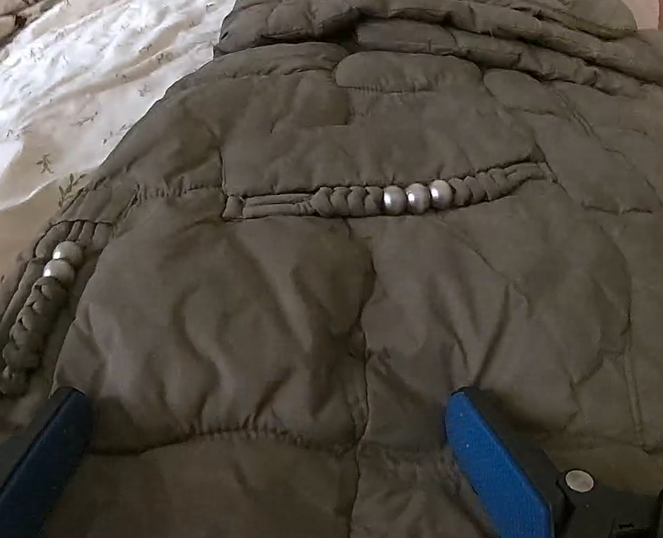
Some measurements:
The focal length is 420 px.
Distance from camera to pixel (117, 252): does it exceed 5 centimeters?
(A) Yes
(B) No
(A) Yes
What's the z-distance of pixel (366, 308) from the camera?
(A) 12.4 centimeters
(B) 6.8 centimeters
(A) 12.4 centimeters
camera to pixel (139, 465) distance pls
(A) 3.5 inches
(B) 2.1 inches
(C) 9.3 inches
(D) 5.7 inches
(A) 3.5 inches
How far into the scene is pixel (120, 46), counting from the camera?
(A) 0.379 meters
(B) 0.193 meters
(A) 0.379 meters
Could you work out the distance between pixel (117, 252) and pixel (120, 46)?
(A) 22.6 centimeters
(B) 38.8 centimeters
(B) 38.8 centimeters
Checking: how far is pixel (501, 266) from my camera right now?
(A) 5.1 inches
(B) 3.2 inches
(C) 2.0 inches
(A) 5.1 inches
